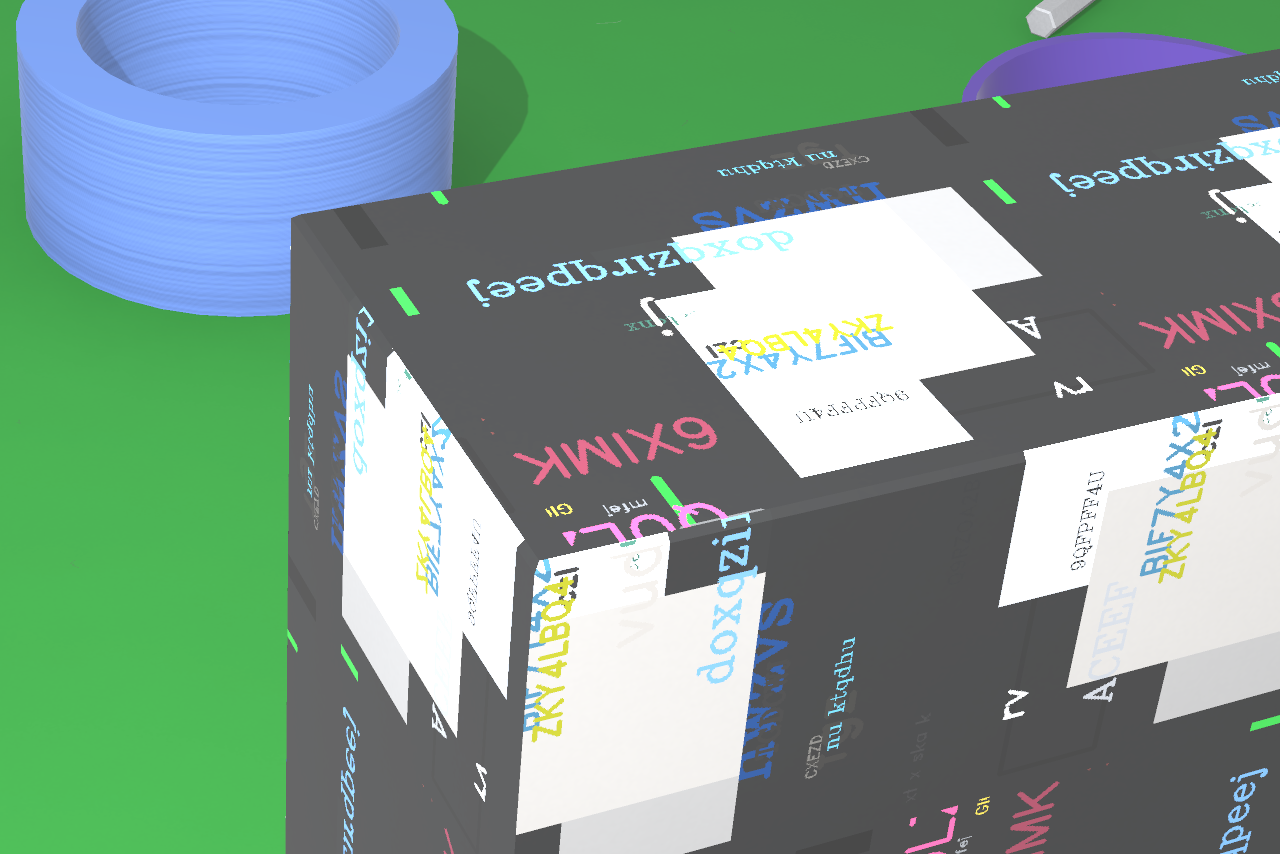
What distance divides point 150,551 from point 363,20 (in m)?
0.17

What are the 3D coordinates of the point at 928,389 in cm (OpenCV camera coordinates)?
(3.0, -0.4, 29.7)

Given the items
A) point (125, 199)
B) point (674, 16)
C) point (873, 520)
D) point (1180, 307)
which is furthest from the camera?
point (674, 16)

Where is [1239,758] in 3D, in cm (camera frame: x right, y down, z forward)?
(7.0, 3.9, 33.5)

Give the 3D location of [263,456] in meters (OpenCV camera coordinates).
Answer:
(-0.081, 0.006, 0.618)

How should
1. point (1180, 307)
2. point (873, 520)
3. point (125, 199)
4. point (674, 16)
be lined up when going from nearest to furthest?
point (873, 520) → point (1180, 307) → point (125, 199) → point (674, 16)

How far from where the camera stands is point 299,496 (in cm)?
33.5

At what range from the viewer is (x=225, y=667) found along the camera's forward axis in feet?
1.84

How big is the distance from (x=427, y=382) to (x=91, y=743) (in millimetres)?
269

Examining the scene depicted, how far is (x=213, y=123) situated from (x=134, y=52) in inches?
3.15

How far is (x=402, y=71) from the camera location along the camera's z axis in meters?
0.66

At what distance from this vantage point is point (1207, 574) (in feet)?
1.02

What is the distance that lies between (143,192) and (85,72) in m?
0.03

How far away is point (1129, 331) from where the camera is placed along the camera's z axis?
30.9 centimetres

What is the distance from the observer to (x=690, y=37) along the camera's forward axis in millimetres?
793

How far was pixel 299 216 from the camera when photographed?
0.32 metres

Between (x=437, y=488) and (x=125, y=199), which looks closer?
(x=437, y=488)

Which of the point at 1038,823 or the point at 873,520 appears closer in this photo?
the point at 873,520

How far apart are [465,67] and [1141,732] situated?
475mm

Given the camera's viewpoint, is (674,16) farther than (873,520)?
Yes

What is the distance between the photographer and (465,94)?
0.76m

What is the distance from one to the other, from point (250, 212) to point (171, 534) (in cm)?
8.9

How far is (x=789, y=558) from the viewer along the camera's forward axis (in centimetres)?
28.2
